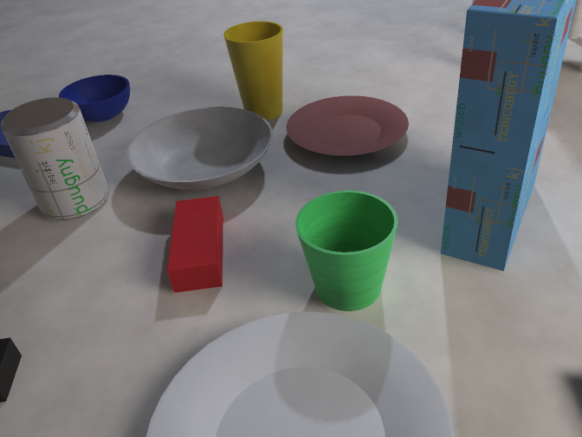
What is the distance between the camera and the cup seen at (258,66)?
A. 50.9 in B. 185.9 in C. 26.6 in D. 97.3 in
C

How far away does the block seen at (197,244) sit from the point where this was shot?
A. 29.7 in B. 19.7 in
B

In terms of depth, which comes first from the camera: the point at (340,339) or the bowl seen at (200,147)?
A. the point at (340,339) B. the bowl seen at (200,147)
A

What is the depth value of the point at (158,163)?
A. 25.6 in B. 54.5 in
A

I'd like the distance from the camera to the point at (355,18).
A. 65.6 in B. 177.1 in C. 40.0 in D. 107.8 in
C

Taking depth into account, what's the distance between the cup seen at (258,66) and the block seen at (197,244)?
A. 5.3 in B. 11.0 in C. 22.8 in
B

i need the depth for the point at (210,166)
A. 14.0 in B. 25.4 in C. 46.0 in
B

Which is the closer of the two, the point at (306,413) or the point at (330,101)?
A. the point at (306,413) B. the point at (330,101)
A

